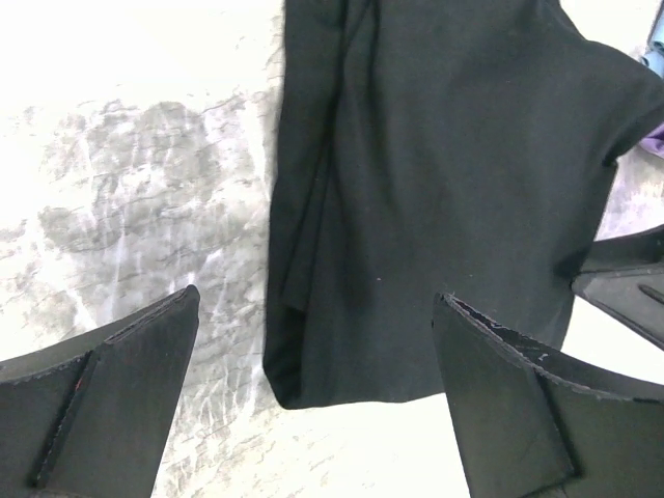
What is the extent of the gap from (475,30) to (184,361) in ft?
0.704

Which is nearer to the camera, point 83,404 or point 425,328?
point 83,404

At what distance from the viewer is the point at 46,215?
0.144 meters

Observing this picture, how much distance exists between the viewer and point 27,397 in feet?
0.218

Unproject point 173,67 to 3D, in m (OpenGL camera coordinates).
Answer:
(-0.062, 0.072, -0.159)

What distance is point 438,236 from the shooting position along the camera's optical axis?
227 mm

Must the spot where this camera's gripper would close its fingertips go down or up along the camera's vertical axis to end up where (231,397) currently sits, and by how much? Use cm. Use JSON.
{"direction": "down", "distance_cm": 5.3}

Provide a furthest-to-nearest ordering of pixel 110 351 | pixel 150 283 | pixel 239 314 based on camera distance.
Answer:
pixel 239 314, pixel 150 283, pixel 110 351

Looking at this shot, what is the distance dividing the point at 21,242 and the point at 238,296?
0.085m

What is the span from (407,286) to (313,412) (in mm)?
87

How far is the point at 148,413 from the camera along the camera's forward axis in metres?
0.109

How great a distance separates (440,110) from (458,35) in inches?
1.60

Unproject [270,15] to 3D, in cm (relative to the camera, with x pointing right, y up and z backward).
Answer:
(-2.6, 10.3, -17.6)

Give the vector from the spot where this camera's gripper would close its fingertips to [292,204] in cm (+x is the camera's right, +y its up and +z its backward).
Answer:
(-1.2, 4.0, -4.4)

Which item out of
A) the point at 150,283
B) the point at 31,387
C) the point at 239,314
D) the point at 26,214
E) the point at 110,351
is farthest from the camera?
the point at 239,314

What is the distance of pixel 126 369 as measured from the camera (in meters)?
0.097

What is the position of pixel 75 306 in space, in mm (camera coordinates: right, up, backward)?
(-97, -21, -153)

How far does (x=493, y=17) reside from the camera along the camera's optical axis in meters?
0.218

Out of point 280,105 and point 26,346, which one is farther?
point 280,105

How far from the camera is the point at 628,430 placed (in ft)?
0.168

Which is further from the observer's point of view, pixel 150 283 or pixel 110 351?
pixel 150 283

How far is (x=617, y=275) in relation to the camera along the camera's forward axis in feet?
0.772

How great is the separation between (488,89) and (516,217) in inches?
3.35

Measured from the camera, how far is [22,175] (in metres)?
0.138

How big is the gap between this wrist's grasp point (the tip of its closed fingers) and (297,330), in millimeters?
58

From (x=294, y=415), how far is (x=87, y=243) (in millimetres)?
134

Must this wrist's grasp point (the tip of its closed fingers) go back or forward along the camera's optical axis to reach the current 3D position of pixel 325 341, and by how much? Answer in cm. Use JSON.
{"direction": "forward", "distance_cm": 5.0}
